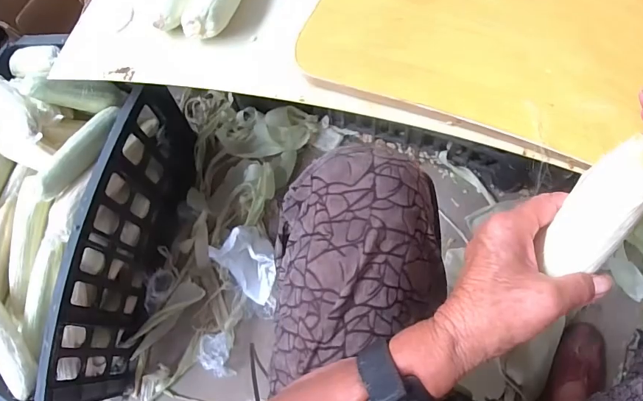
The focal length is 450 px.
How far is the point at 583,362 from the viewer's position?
1.722 feet

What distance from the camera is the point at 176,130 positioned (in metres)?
0.655

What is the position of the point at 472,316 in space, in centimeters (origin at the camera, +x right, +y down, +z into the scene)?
(8.3, 6.4, 23.4)

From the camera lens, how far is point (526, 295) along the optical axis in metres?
0.224

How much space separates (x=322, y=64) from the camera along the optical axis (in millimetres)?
397

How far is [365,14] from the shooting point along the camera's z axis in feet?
1.355

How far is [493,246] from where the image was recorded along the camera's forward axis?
0.807ft

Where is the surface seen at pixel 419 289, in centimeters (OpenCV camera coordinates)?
(6.7, 6.2, 30.4)

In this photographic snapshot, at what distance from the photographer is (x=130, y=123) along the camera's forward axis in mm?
503

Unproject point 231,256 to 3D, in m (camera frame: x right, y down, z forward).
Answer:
(-0.130, 0.072, 0.634)

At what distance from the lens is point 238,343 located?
63.8 cm

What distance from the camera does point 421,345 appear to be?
0.237 m
